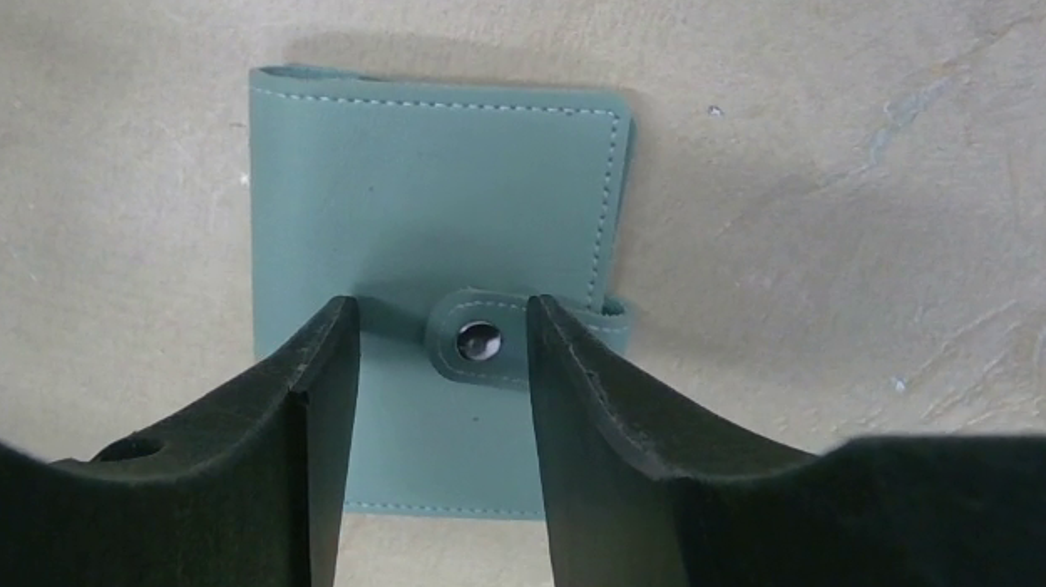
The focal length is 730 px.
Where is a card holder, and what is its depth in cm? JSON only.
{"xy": [439, 189], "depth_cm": 14.9}
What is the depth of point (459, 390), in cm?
16.6
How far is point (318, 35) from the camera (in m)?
0.150
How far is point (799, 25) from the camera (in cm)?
13.9
